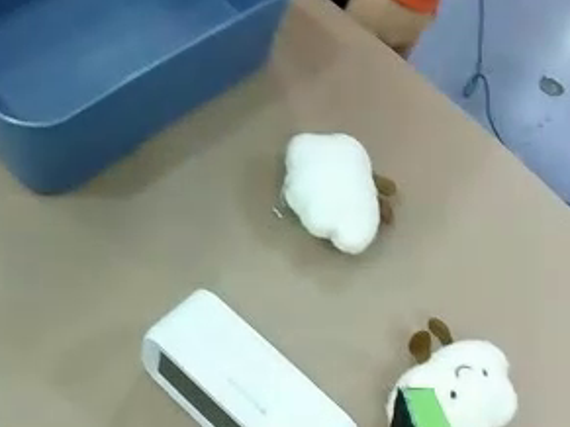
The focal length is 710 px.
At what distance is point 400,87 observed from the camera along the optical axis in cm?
63.9

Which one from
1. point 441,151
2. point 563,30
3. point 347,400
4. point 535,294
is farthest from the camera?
point 563,30

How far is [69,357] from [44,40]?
292 mm

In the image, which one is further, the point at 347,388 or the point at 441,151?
the point at 441,151

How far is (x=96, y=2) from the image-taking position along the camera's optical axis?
622 mm

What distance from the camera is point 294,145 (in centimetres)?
53.6

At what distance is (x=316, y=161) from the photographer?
0.523 meters

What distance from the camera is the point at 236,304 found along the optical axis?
1.623 ft

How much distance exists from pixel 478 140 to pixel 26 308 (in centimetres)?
41.0

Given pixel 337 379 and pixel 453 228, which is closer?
pixel 337 379

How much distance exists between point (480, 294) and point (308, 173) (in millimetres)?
166

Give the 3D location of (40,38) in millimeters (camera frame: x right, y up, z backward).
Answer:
(-213, 156, -587)

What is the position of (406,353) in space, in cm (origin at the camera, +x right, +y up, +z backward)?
(8.9, -10.0, -50.1)

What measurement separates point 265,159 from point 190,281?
124 millimetres

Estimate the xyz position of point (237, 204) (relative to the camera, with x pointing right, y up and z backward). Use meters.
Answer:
(-0.035, 0.007, -0.539)

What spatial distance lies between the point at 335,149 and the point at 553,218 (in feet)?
0.706

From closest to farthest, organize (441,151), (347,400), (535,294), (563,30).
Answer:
(347,400) → (535,294) → (441,151) → (563,30)

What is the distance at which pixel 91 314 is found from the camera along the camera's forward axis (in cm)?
47.0

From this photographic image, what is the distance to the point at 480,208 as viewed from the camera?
0.585m

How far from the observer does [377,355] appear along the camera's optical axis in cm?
49.6

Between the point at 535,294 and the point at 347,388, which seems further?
the point at 535,294

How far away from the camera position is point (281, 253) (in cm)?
52.3

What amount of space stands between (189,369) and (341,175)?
19.5 centimetres
